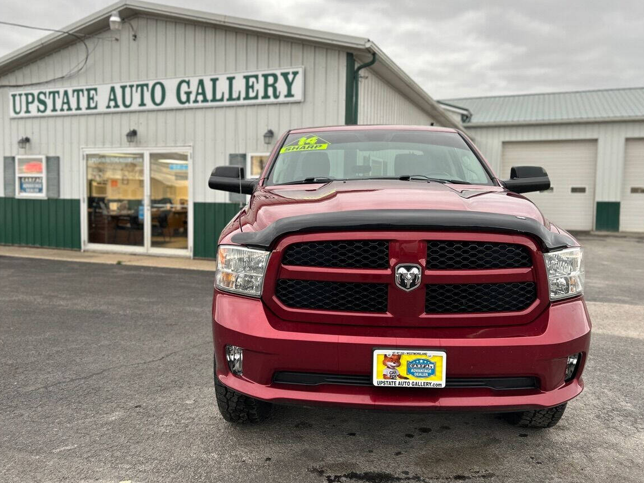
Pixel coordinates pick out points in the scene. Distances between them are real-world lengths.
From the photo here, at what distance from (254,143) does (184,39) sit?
2.55 metres

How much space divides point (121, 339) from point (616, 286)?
278 inches

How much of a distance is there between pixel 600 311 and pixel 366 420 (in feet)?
14.1

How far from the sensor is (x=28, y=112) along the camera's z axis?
11786 millimetres

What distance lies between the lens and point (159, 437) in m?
2.82

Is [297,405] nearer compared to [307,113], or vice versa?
[297,405]

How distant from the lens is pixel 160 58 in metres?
10.4

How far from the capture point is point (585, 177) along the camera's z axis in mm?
18896

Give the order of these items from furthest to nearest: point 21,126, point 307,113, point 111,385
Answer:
point 21,126
point 307,113
point 111,385

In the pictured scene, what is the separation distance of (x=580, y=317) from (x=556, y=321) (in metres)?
0.16

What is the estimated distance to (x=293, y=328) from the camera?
2.33m

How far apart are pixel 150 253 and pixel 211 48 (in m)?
4.32

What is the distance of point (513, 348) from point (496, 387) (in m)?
0.19

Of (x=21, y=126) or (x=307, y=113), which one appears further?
(x=21, y=126)

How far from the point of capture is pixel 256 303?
2.39m

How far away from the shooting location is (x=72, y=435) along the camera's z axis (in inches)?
111

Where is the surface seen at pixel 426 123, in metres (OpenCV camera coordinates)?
(3.06, -3.48, 15.41)

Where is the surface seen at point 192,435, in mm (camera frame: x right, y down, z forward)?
(-702, 1048, 2840)

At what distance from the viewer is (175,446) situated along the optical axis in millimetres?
2716

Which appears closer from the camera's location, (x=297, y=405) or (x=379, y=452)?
(x=297, y=405)

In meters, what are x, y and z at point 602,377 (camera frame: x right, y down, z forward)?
(2.07, 1.00, 3.94)

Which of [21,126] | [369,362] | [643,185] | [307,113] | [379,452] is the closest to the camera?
[369,362]

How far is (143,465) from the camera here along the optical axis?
2517 millimetres
